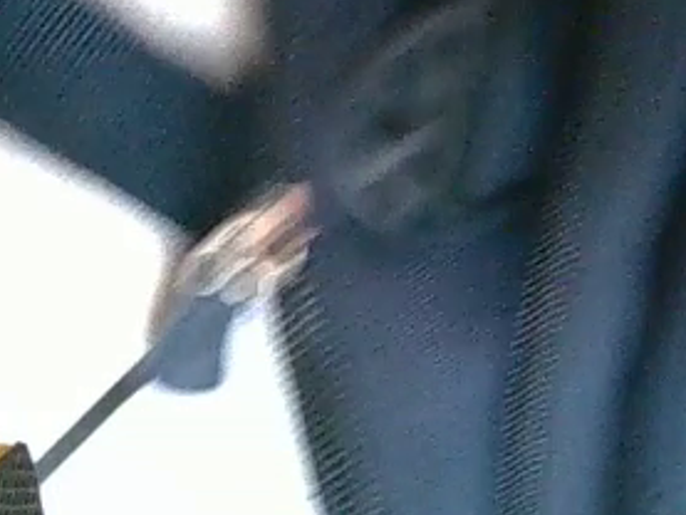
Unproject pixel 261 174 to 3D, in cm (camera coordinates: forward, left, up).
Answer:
(14.3, 1.2, 1.2)

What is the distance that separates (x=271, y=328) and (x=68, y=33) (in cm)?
5.5

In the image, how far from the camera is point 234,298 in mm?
149

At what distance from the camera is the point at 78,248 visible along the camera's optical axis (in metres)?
0.14

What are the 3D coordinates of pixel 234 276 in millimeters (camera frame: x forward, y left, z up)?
(147, 16, -3)

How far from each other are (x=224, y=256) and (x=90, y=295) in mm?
20

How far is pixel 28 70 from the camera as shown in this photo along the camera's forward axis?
0.12 metres

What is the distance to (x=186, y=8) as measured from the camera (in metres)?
0.13

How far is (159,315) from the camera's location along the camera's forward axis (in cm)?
14.6

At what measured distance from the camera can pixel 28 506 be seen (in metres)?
0.10

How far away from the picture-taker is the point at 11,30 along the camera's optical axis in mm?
121

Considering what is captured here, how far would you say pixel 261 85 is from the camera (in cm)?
13.6

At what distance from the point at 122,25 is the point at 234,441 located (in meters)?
0.07

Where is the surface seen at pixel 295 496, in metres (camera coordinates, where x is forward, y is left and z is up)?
(0.172, 0.008, -0.040)

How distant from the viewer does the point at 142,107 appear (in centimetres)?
13.2

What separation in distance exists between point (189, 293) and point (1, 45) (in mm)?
45
